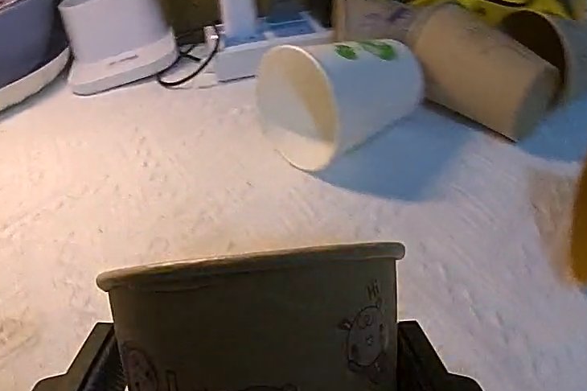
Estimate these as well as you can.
Question: If the camera image is displayed rotated a half-turn, which side, right or left, would the desk lamp be on relative to the white cup near [324, 99]?
Options: left | right
Answer: right

Question: If y grows downward from the top of the photo, does the brown paper cup near [261, 364] have a smaller y than the desk lamp?
Options: yes | no
Answer: no

Question: To pass between the desk lamp and the brown paper cup near [261, 364] without going around either, which side of the desk lamp should the fingers skim past, right or left?
Options: left | right
Answer: right

